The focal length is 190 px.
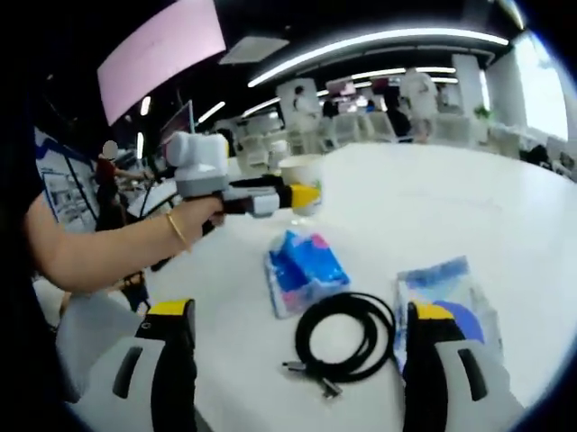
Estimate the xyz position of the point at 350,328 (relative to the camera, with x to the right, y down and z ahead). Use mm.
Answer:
(60, 125, 185)

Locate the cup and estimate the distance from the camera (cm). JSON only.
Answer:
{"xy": [300, 180], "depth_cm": 25.4}

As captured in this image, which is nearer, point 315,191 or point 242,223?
point 315,191

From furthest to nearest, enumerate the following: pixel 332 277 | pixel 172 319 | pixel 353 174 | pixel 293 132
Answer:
pixel 293 132 → pixel 353 174 → pixel 332 277 → pixel 172 319

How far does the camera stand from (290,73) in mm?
4534

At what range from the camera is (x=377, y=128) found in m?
2.097

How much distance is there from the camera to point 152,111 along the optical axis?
3011 millimetres

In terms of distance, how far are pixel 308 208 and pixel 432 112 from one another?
7.949ft

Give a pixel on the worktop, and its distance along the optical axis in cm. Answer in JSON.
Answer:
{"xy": [433, 202], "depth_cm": 34.8}

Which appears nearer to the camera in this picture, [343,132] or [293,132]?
[343,132]

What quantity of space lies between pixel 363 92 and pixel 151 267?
504.9cm

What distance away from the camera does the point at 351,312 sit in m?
0.199

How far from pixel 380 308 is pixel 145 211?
562mm

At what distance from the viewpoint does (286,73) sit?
175.74 inches

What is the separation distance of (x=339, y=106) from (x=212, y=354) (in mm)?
3745

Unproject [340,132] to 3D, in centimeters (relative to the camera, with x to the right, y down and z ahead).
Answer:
(67.9, -137.2, 277.2)

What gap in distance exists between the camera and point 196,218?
19.2 cm

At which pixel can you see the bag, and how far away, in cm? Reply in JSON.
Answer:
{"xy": [442, 292], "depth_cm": 16.8}

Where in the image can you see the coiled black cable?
(347, 337)

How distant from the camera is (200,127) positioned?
16.348 ft

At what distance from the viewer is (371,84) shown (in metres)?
2.440
